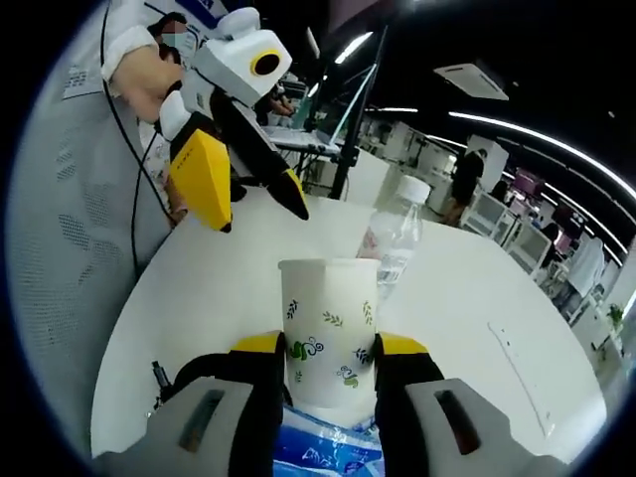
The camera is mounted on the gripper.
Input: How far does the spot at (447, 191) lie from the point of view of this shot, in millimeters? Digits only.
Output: 3422
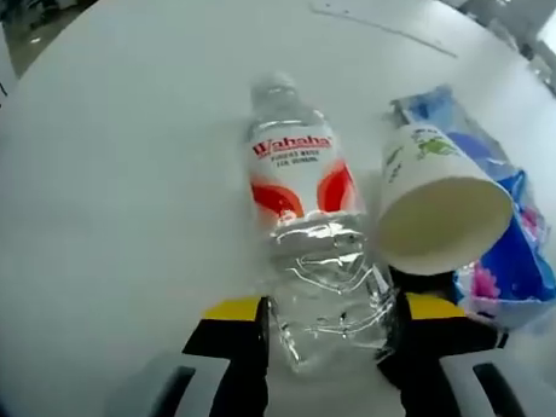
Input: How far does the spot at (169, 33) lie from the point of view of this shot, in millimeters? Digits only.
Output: 237
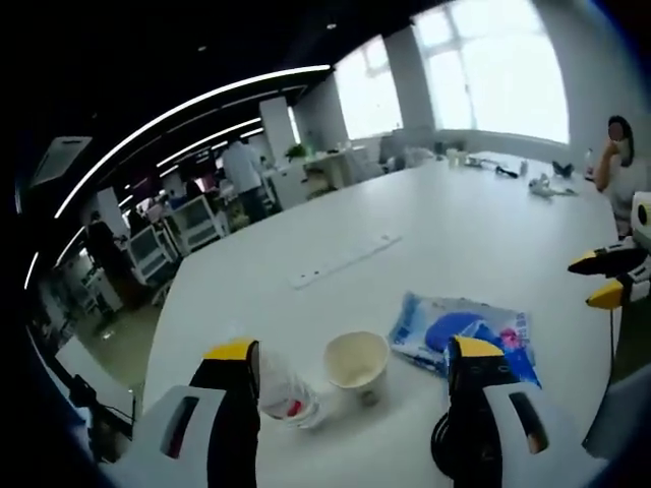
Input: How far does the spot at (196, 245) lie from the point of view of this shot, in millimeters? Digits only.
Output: 1991
